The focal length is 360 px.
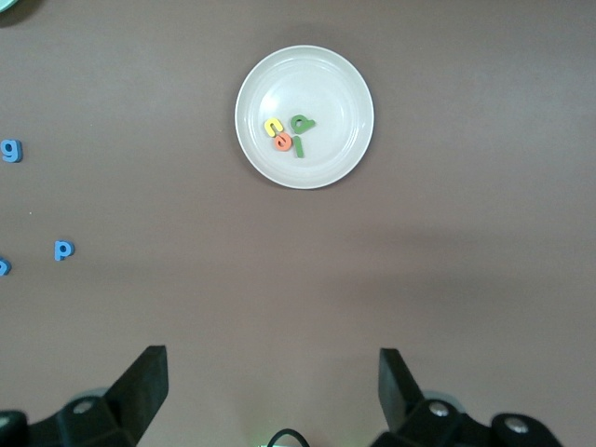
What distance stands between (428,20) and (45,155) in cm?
60.2

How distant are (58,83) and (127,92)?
0.100 m

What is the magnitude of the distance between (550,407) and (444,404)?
2.428 feet

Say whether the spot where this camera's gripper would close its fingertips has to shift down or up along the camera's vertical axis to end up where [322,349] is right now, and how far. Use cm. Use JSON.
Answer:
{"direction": "down", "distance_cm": 15.5}

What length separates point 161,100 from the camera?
528mm

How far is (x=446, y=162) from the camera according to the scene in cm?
55.4

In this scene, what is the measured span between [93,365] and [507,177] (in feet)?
2.495

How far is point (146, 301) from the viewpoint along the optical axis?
599mm

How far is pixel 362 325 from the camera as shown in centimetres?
61.2

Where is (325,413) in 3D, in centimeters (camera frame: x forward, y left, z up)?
(64.9, -4.6, -34.1)

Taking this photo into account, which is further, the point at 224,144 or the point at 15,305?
the point at 15,305

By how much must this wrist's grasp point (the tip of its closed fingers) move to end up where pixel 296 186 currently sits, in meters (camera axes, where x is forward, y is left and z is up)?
(0.376, -0.005, 0.117)

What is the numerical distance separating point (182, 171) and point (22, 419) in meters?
0.467

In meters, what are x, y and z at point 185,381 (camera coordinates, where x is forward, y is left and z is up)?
(0.633, 0.202, -0.276)

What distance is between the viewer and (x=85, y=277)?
1.929 feet

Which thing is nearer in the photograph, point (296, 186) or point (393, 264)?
point (296, 186)

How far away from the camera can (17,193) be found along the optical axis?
21.86 inches

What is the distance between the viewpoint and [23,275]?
23.04 inches

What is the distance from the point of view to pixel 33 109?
1.734 ft

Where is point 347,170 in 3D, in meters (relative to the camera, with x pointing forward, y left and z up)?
(0.535, -0.070, 0.080)

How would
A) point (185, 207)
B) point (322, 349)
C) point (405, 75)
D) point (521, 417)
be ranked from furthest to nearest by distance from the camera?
point (322, 349), point (185, 207), point (405, 75), point (521, 417)

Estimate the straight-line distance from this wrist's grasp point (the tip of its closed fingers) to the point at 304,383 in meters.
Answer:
0.520

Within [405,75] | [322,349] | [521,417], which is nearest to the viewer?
[521,417]

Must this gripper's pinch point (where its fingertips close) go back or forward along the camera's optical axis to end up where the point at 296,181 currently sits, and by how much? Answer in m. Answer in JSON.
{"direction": "forward", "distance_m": 0.380}

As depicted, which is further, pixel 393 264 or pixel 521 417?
pixel 393 264

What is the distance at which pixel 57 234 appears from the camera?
0.571m

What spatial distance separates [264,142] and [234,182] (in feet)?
0.254
